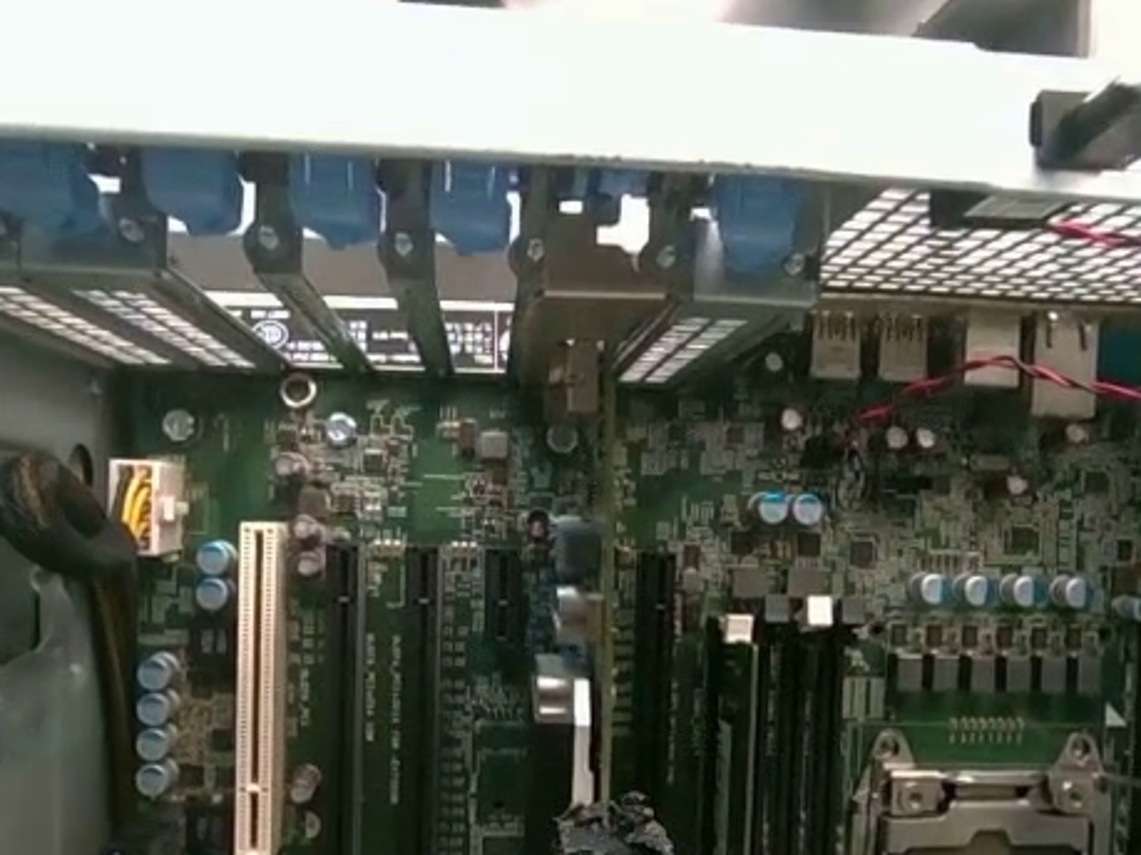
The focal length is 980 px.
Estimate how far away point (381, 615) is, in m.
0.260
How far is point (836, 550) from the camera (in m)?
0.268
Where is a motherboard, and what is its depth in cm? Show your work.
Location: (809, 607)
Endpoints: (144, 658), (1139, 661)
Apparent size = √((1139 - 144)² + (661 - 658)²) = 995 px
Physical size ≈ 27.1 cm
Distance = focal length · physical size / apparent size = 980 · 27.1 / 995 = 26.7 cm
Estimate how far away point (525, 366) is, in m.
0.231
